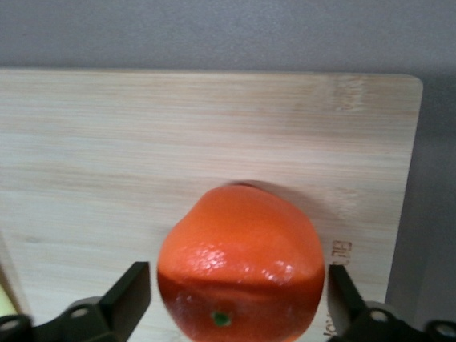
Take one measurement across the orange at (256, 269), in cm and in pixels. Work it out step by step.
Actual size ≈ 7.1 cm
Endpoints: (157, 269), (324, 269)
Size in the image = 324 − 157 = 167 px
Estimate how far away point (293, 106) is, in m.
0.147
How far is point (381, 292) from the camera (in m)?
0.171
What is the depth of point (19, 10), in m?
0.167
